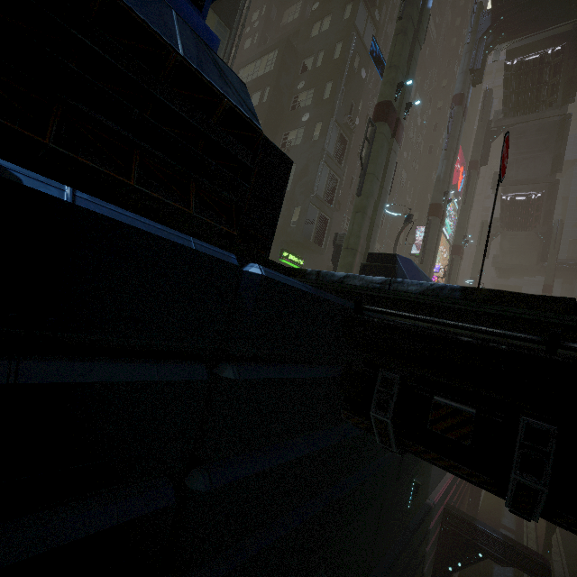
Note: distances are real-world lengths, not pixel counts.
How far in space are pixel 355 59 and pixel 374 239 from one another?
15042 millimetres

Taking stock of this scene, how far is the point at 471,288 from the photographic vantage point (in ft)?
7.55

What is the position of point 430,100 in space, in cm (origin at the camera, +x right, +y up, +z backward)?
(1792, 2372, -3641)

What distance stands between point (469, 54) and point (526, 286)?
45.7 m

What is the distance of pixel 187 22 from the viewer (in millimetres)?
2910

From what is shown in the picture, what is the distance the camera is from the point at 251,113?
3049 mm

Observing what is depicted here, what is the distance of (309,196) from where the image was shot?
1828 cm

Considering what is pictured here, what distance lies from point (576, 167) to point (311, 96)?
56.8m

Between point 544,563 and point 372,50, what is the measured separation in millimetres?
22649

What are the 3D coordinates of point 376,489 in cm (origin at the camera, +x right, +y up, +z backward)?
(174, -399, -571)

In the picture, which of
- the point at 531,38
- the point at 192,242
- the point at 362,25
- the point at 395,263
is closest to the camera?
the point at 192,242

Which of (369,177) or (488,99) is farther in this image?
(488,99)

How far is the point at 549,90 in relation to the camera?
960 inches

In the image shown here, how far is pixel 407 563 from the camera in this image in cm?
896

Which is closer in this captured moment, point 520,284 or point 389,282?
point 389,282

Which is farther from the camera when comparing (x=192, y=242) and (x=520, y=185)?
(x=520, y=185)

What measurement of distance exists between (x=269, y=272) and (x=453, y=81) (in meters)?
48.6

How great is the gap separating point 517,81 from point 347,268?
2704 centimetres

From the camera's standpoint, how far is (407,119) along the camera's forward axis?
31.8 m

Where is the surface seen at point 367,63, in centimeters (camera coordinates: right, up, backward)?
(582, 1660, -2130)

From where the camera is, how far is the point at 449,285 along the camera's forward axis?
2.40 m

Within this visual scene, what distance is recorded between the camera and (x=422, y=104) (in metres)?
34.4

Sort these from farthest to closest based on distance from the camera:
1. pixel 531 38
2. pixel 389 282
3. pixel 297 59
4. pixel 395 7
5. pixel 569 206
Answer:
1. pixel 569 206
2. pixel 395 7
3. pixel 531 38
4. pixel 297 59
5. pixel 389 282
